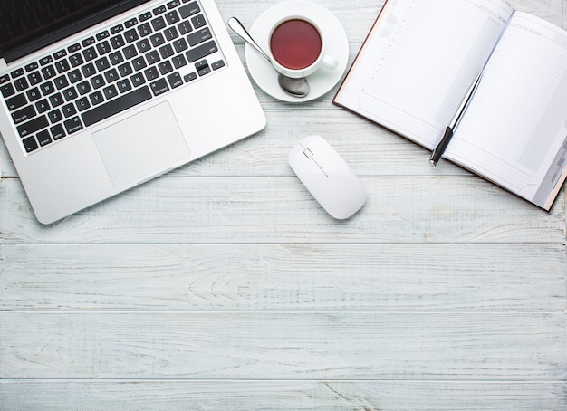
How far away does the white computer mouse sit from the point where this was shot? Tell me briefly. It's roughly 991 mm from the lens.
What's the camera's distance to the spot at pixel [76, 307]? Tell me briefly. Depth: 1031 mm.
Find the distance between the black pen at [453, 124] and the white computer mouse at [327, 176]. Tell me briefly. approx 170 mm
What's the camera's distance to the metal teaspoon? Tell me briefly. Its depth is about 1023 mm.
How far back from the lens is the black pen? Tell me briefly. Somewhere near 1011 mm.
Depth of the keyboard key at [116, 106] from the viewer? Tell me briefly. It's roughly 1014 mm from the lens.
